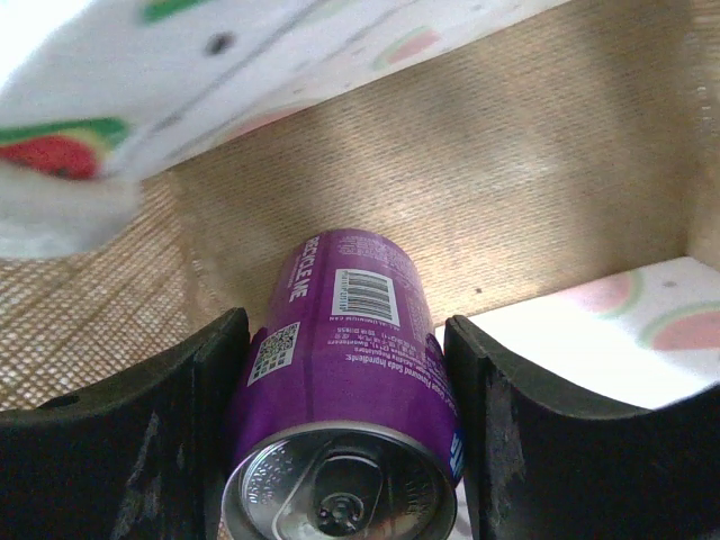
What is the distance between the camera and the surface at column 374, row 295? In mm, please. Answer in a sentence.
The surface at column 374, row 295 has a depth from the camera of 126 millimetres.
Work out how far the surface at column 509, row 514 is from the camera's viewpoint. In mm, please. Answer in a sentence.
Seen from the camera, the surface at column 509, row 514 lies at a depth of 87 millimetres.
how far between the surface at column 187, row 509 and the surface at column 666, row 203
In mm, please. Answer in a sentence.
The straight-line distance between the surface at column 187, row 509 and the surface at column 666, row 203 is 211 millimetres.
The surface at column 306, row 442 — depth? In mm, please. Answer in a sentence.
From the viewpoint of this photo, the surface at column 306, row 442 is 90 millimetres away.
Distance from the surface at column 374, row 295 to the surface at column 336, row 388? In mm, please. Answer in a sentence.
distance from the surface at column 336, row 388 to the surface at column 374, row 295 is roughly 37 millimetres
Where along the depth axis is the surface at column 666, row 203, counting from the camera? In mm, please. Answer in a sentence.
Judging by eye, the surface at column 666, row 203 is 192 millimetres from the camera.
nearer the camera? the surface at column 336, row 388 or the surface at column 250, row 228
Answer in a sentence.
Comparing the surface at column 336, row 388 with the surface at column 250, row 228, the nearer to the camera is the surface at column 336, row 388.
What distance is the surface at column 187, row 509 from the camera at? In mm, please. Answer in a sentence.
The surface at column 187, row 509 lies at roughly 89 millimetres from the camera.
